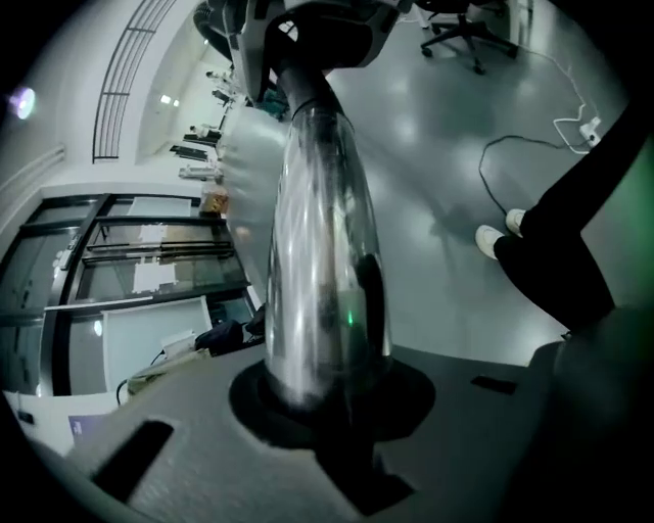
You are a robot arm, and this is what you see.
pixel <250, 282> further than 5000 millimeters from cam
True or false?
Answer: False.
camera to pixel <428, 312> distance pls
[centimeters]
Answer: 69.9
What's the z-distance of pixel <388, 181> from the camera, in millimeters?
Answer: 781
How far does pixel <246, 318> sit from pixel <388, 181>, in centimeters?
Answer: 208.0
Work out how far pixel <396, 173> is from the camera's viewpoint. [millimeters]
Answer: 745
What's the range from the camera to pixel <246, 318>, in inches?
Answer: 70.3
